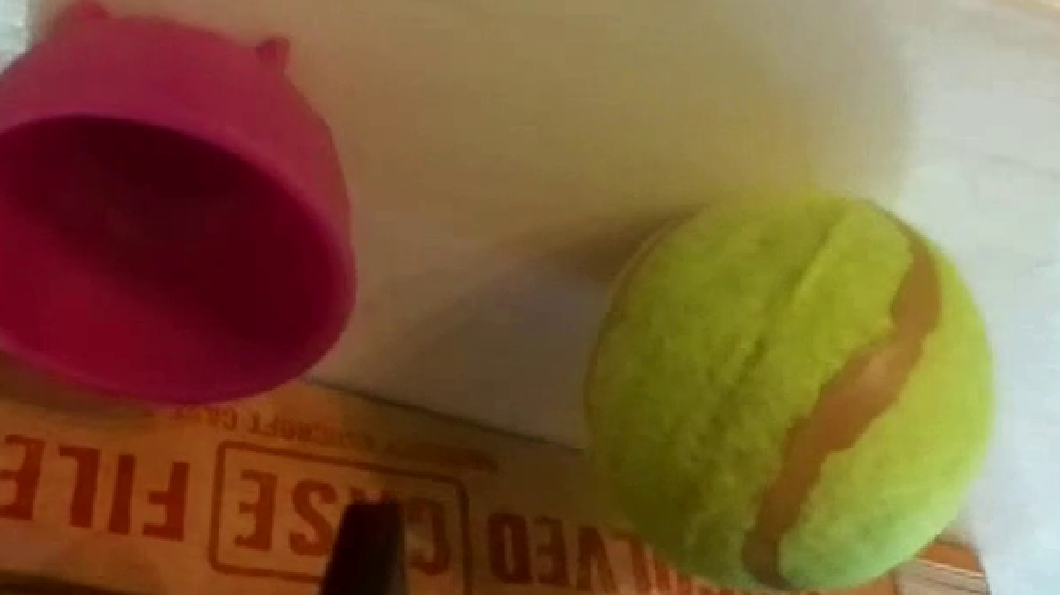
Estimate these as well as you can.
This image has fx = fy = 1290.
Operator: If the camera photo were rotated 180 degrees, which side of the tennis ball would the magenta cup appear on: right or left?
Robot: right
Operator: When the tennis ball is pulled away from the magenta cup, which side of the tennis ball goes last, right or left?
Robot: left
